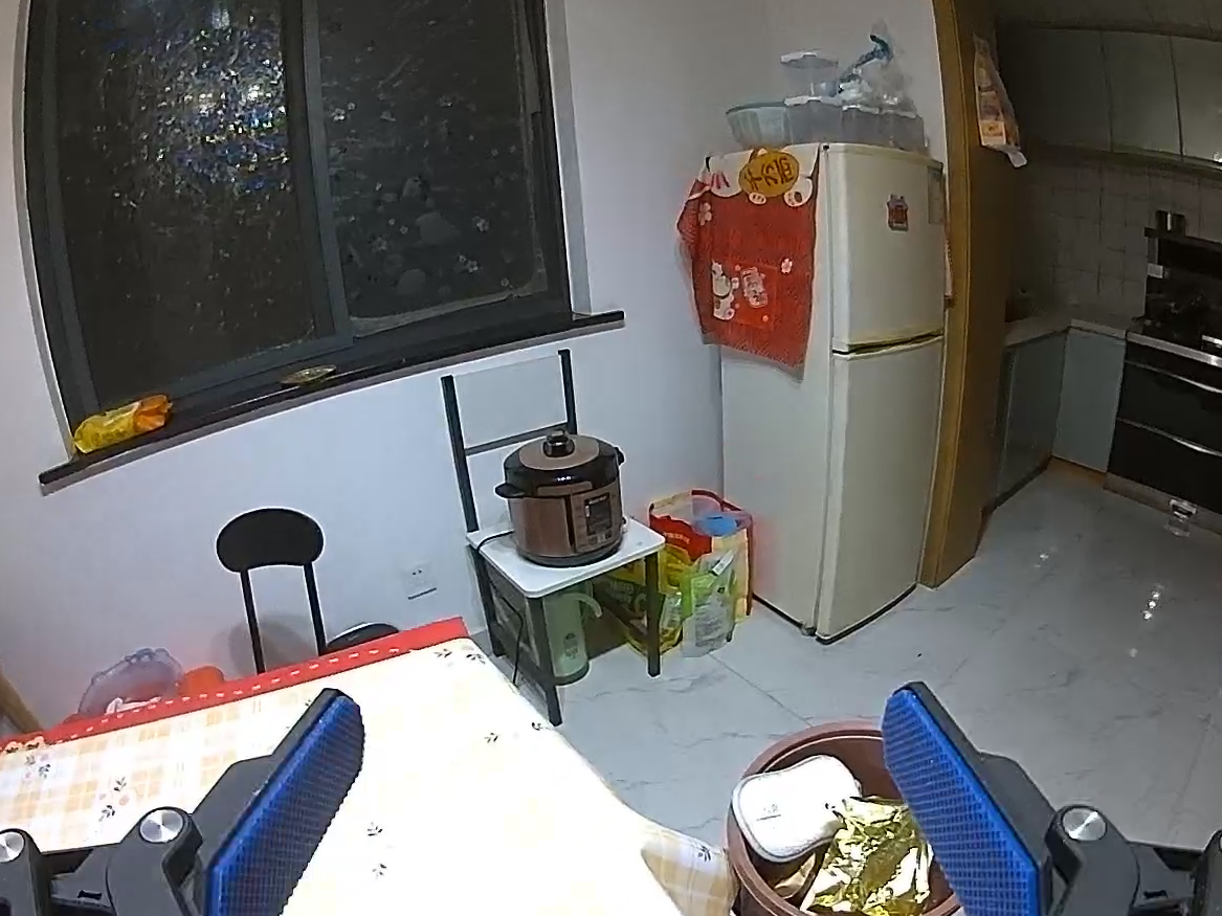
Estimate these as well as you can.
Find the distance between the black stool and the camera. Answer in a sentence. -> The picture puts the black stool at a depth of 1.13m.
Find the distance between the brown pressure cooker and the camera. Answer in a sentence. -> The picture puts the brown pressure cooker at a depth of 1.42m.
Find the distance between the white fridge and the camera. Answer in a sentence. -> The picture puts the white fridge at a depth of 1.49m.
